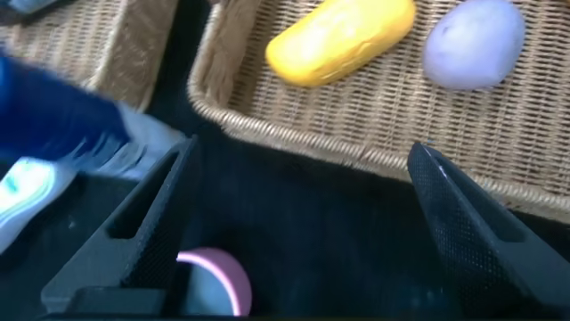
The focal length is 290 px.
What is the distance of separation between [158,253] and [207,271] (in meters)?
0.185

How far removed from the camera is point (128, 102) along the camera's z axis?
26.3 centimetres

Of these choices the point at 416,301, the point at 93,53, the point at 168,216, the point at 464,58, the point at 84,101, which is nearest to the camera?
the point at 168,216

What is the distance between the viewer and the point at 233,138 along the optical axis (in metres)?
0.267

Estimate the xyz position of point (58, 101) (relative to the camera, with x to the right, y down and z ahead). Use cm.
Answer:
(-10.6, -2.9, 13.4)

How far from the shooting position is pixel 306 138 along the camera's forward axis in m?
0.193

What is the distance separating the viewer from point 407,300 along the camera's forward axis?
235 mm

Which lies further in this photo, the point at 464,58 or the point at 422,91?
the point at 422,91

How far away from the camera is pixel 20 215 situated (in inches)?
10.20

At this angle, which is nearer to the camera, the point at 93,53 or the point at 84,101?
the point at 84,101

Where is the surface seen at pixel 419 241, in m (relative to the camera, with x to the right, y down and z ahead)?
(0.113, 0.064, 0.239)

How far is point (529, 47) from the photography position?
246mm

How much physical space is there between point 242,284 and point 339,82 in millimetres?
190

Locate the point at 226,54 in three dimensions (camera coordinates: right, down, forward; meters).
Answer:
(-0.046, -0.089, 0.237)

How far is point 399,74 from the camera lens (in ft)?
0.845

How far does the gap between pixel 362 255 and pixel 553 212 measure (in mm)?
143

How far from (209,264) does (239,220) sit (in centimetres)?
5.9

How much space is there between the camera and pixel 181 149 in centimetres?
11.4

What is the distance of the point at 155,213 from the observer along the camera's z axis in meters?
0.088

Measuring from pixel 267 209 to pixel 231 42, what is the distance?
0.145 metres

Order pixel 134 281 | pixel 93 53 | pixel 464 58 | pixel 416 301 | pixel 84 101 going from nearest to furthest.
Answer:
pixel 134 281 → pixel 84 101 → pixel 464 58 → pixel 416 301 → pixel 93 53

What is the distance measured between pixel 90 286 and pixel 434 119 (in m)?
0.261

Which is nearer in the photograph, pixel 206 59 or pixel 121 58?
pixel 206 59
